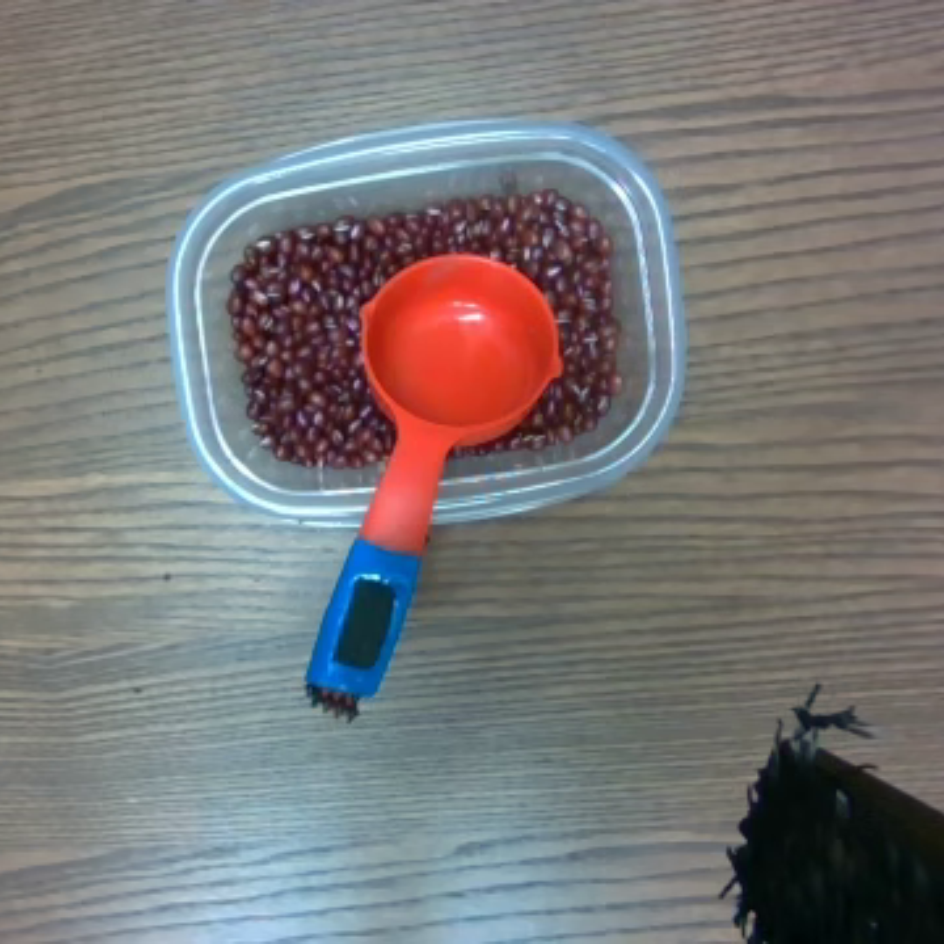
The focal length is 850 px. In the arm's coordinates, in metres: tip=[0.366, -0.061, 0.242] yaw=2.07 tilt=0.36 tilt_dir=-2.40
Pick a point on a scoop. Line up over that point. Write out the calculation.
Scoop: pixel (462, 329)
Spot straight below the gripper: (399, 539)
Error right in the image ≈ 0.019 m
Error up in the image ≈ 0.067 m
Image right, in the arm's axes = (cos(yaw), sin(yaw)) = (cos(2.07), sin(2.07)) = (-0.479, 0.878)
Image up, in the arm's axes = (-sin(yaw), cos(yaw)) = (-0.878, -0.479)
Move = error right · image right + error up · image up = 0.019 · (-0.479, 0.878) + 0.067 · (-0.878, -0.479) = (-0.068, -0.015) m
New position = tip + move = (0.366, -0.061) + (-0.068, -0.015) = (0.298, -0.076) m
Distance to move = √((-0.068)² + (-0.015)²) = 0.070 m
Already lined up (within 0.02 m)? 0.070 ≥ 0.02, so no
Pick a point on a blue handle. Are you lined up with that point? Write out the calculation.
Blue handle: pixel (363, 625)
Spot straight below the gripper: (399, 539)
Error right in the image ≈ -0.010 m
Error up in the image ≈ -0.025 m
Image right, in the arm's axes = (cos(yaw), sin(yaw)) = (cos(2.07), sin(2.07)) = (-0.479, 0.878)
Image up, in the arm's axes = (-sin(yaw), cos(yaw)) = (-0.878, -0.479)
Move = error right · image right + error up · image up = -0.010 · (-0.479, 0.878) + (-0.025) · (-0.878, -0.479) = (0.027, 0.003) m
New position = tip + move = (0.366, -0.061) + (0.027, 0.003) = (0.393, -0.058) m
Distance to move = √(0.027² + 0.003²) = 0.027 m
Lined up (within 0.02 m)? 0.027 ≥ 0.02, so no
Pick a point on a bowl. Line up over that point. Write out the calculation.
Bowl: pixel (392, 171)
Spot straight below the gripper: (399, 539)
Error right in the image ≈ -0.004 m
Error up in the image ≈ 0.115 m
Image right, in the arm's axes = (cos(yaw), sin(yaw)) = (cos(2.07), sin(2.07)) = (-0.479, 0.878)
Image up, in the arm's axes = (-sin(yaw), cos(yaw)) = (-0.878, -0.479)
Move = error right · image right + error up · image up = -0.004 · (-0.479, 0.878) + 0.115 · (-0.878, -0.479) = (-0.099, -0.059) m
New position = tip + move = (0.366, -0.061) + (-0.099, -0.059) = (0.267, -0.120) m
Distance to move = √((-0.099)² + (-0.059)²) = 0.115 m
Already lined up (within 0.02 m)? 0.115 ≥ 0.02, so no
